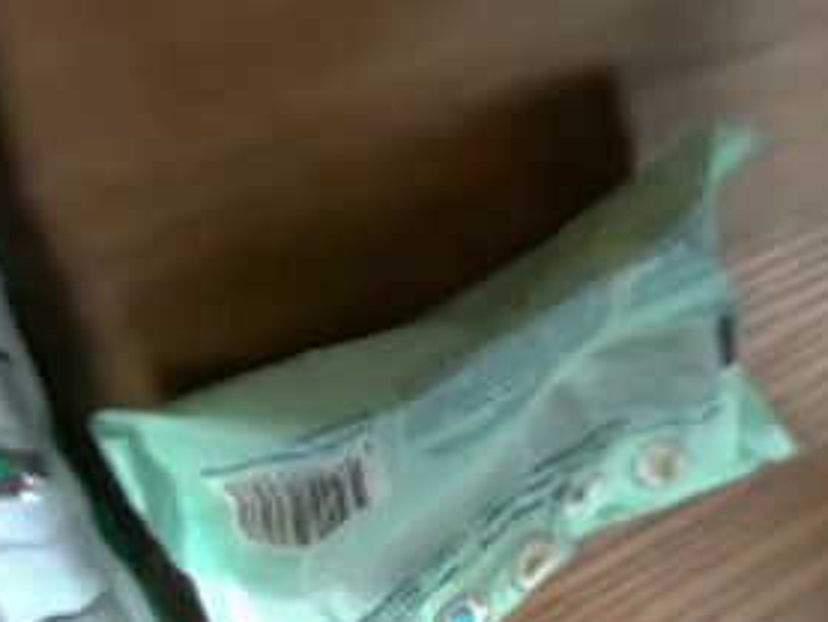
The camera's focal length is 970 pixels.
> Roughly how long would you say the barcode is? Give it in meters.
0.021m
